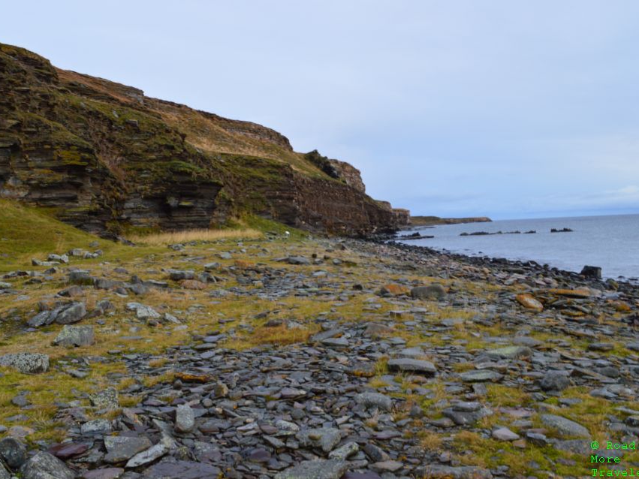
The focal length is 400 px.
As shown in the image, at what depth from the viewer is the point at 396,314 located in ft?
40.3

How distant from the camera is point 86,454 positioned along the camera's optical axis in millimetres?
4679

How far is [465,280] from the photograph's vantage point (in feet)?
77.8

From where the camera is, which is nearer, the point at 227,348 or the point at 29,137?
the point at 227,348

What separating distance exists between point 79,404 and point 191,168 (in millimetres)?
33526

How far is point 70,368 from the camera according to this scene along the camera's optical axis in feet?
25.8

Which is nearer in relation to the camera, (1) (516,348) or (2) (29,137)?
(1) (516,348)

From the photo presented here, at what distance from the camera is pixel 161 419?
19.0 feet

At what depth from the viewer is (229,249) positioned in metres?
27.4

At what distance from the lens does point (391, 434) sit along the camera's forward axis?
553cm

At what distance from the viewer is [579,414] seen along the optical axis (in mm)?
6072

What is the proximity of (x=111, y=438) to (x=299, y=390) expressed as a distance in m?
3.07

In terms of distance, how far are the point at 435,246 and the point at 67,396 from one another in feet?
249

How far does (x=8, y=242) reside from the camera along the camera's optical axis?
2025 cm

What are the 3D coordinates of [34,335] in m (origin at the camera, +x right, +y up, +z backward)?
(-7.07, -2.40, -9.62)

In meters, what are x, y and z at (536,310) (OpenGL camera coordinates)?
(7.74, -2.54, -14.51)

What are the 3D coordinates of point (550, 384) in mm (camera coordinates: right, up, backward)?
(4041, -2534, -7110)

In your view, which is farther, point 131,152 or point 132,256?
point 131,152

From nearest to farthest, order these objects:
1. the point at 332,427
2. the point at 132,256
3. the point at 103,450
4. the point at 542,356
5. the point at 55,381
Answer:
the point at 103,450 < the point at 332,427 < the point at 55,381 < the point at 542,356 < the point at 132,256

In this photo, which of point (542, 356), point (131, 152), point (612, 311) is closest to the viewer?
point (542, 356)

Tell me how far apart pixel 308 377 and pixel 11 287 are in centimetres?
1263

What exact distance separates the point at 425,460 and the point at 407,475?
0.41 metres

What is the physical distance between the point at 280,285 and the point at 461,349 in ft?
32.4
